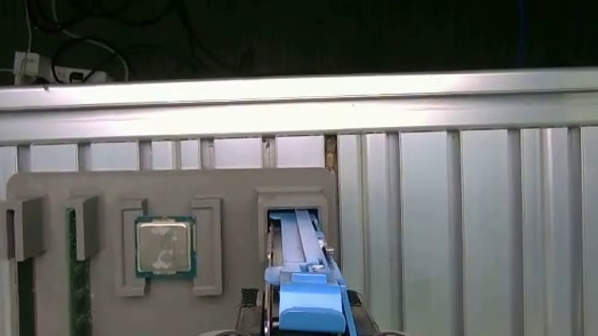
open gripper how much for the processor chip at pixel <166, 242>?
A) 3.4 cm
B) 5.4 cm
-> A)
